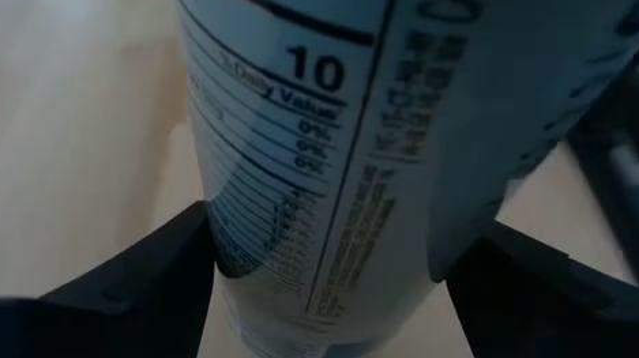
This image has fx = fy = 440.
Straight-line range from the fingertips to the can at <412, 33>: 7.4 cm.
